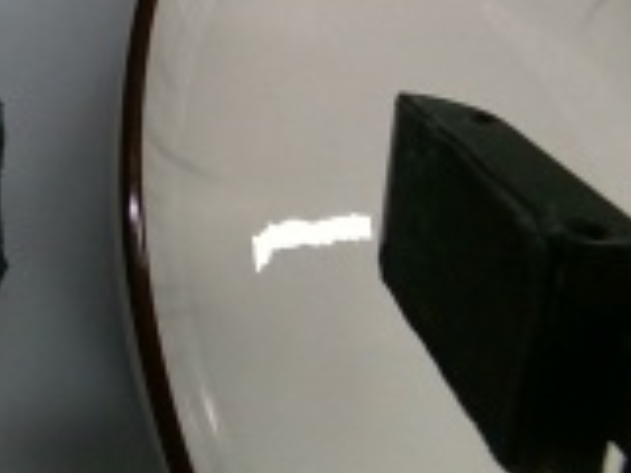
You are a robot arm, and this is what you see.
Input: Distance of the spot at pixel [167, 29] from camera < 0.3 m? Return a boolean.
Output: True
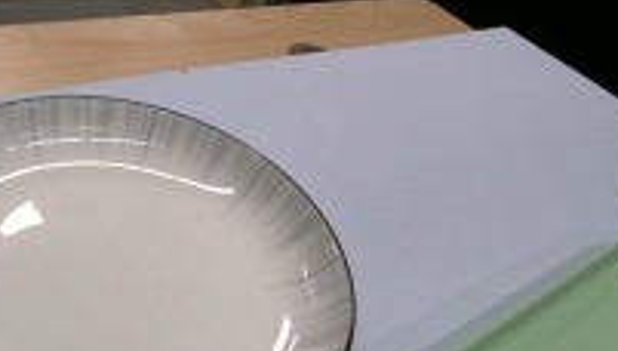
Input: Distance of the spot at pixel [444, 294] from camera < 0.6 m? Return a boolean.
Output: True
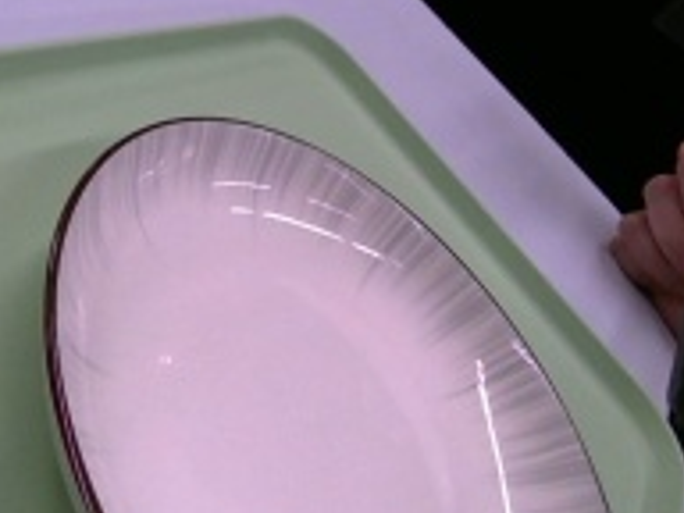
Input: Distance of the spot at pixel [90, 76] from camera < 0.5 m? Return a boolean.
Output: True
